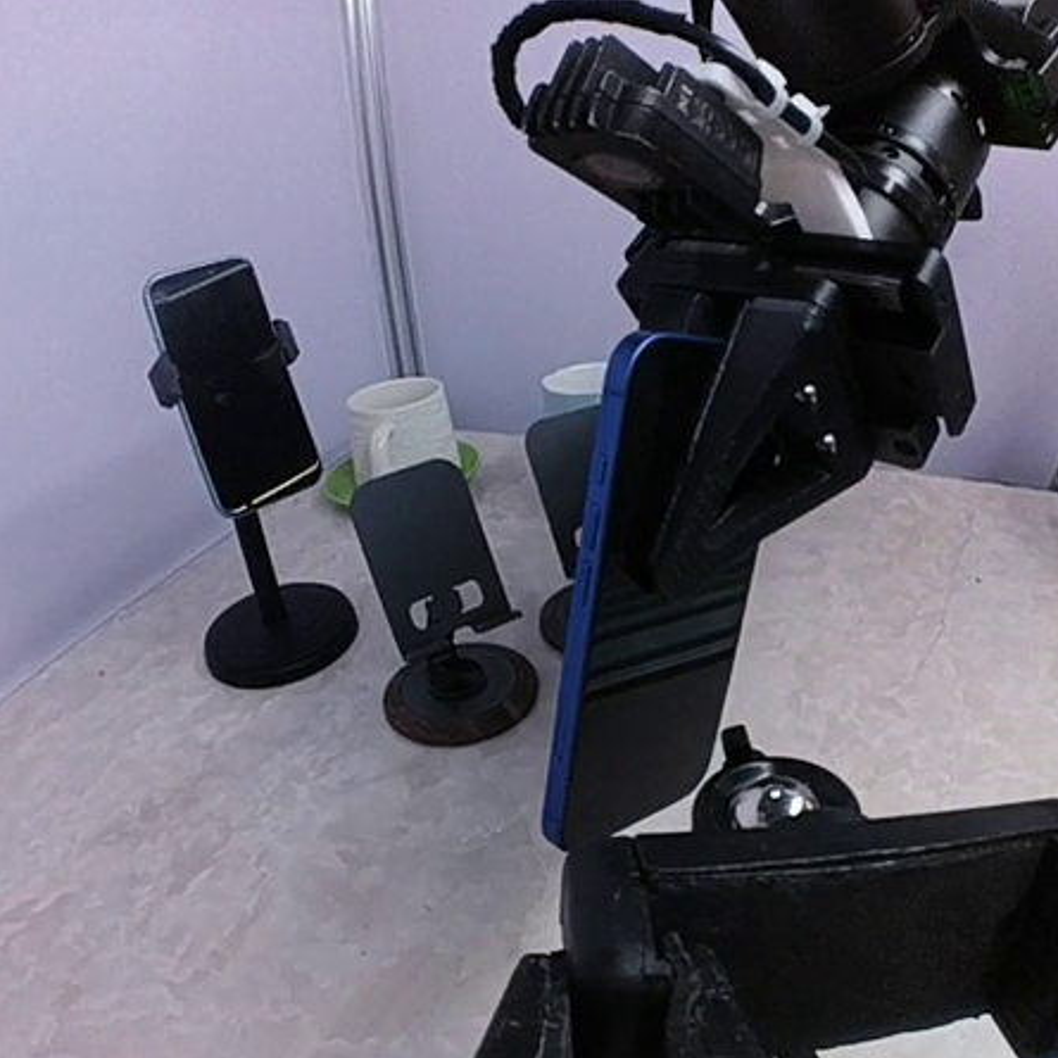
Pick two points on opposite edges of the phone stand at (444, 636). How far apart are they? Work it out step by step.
Physical size ~ 15.6 cm
Opposite edges: (398, 470), (474, 743)
Size in the image = sqrt((474 - 398)**2 + (743 - 470)**2) = 283 px
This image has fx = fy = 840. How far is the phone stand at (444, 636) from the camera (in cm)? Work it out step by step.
Distance from the camera = focal length * physical size / size in the image = 840 * 15.6 / 283 = 46.3 cm
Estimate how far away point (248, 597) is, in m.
0.59
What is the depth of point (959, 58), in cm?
23.2
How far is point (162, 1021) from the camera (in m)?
0.30
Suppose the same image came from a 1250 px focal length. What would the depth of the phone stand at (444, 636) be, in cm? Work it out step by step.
Distance from the camera = focal length * physical size / size in the image = 1250 * 15.6 / 283 = 68.9 cm
